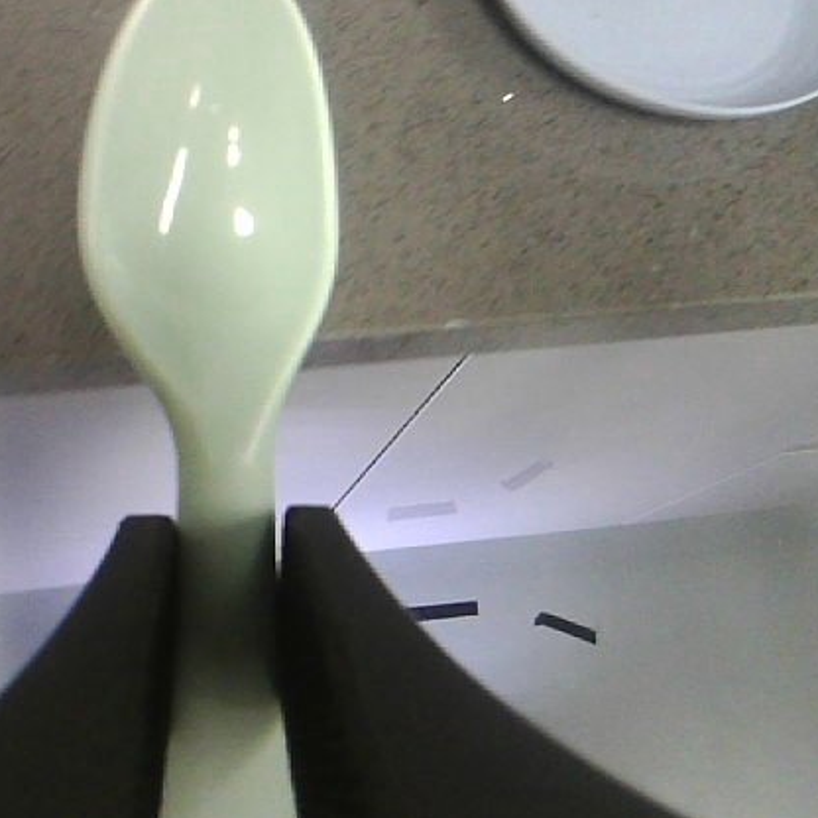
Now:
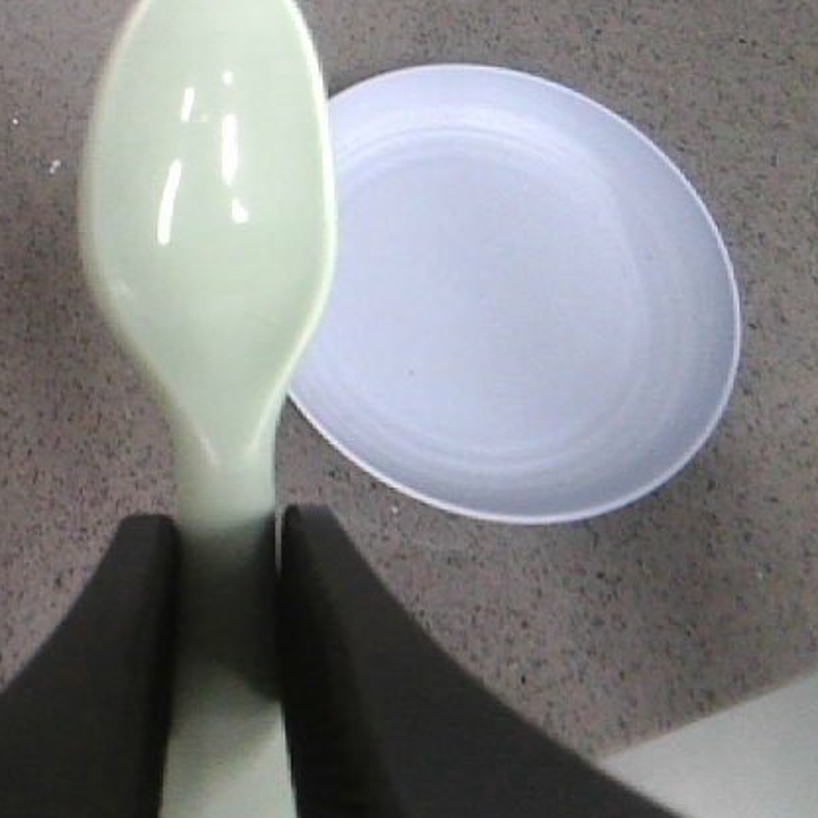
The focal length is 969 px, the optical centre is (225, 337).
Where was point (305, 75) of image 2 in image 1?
moved
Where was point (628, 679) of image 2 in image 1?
[742, 235]
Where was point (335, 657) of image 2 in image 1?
on the gripper
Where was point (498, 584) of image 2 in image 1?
[649, 153]
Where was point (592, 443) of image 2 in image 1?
[746, 71]
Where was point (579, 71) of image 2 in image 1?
out of view
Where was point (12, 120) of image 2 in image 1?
out of view
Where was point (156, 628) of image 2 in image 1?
on the gripper
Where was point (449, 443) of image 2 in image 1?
[629, 47]
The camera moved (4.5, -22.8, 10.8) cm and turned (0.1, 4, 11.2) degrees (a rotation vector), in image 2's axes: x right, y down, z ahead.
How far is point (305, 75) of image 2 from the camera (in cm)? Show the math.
Same point in image 1: it moved, so can't triangulate
Depth by eye ≈ 12.5 cm
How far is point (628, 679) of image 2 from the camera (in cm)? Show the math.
Same point in image 1: (742, 235)
Lens distortion: small
Without the rotation = (742, 235) rotated by (-0.1, -4, -11.2) degrees = (630, 151)
Shift in y = 151 − 679 = -528 px
Pixels from centre = 151 − 337 = -186 px
Depth = (focal length × move down − pixels from centre × move ahead) / shift = (969 × (-22.8) − (-186) × 10.8) / (-528) = (-22093.2 − (-2008.8)) / (-528) = -20084.4 / (-528) = 38.0 cm
